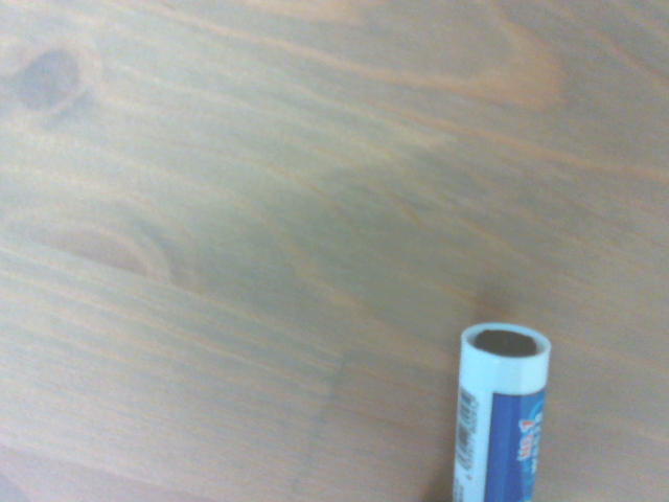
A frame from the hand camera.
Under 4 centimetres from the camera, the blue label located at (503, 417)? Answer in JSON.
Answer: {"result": false}
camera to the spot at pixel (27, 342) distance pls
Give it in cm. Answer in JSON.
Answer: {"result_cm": 12.6}
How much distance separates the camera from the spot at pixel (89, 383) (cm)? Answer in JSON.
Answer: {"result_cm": 13.0}
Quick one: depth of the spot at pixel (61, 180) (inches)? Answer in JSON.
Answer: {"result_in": 4.6}
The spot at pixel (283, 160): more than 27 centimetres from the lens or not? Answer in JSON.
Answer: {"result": false}
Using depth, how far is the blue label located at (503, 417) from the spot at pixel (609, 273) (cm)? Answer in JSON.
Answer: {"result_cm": 4.2}
